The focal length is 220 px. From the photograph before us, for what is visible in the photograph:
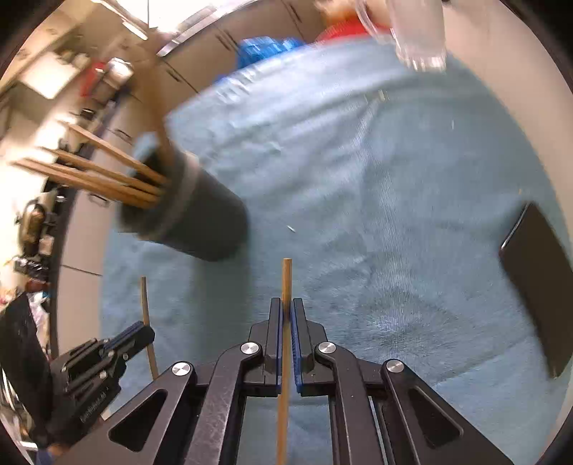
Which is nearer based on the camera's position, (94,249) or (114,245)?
(114,245)

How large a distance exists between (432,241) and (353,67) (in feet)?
0.864

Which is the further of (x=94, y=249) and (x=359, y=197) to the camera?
(x=94, y=249)

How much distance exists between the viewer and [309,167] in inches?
8.02

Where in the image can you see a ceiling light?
(132, 28)

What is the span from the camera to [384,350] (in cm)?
13.7

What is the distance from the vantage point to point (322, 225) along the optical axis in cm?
18.3

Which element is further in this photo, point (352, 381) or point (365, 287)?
point (365, 287)

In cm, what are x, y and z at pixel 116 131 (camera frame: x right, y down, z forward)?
(-95.6, -66.5, 85.9)

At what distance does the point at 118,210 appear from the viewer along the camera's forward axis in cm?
15.2

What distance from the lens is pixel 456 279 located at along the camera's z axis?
127 millimetres

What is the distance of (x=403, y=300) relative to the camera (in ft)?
0.466

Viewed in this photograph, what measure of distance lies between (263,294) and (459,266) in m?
0.166

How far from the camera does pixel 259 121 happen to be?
0.832 feet

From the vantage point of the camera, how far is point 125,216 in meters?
0.149

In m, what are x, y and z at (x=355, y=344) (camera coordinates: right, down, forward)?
(0.055, 0.073, 0.147)

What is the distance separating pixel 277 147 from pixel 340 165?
0.254 feet

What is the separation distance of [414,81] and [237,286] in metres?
0.323
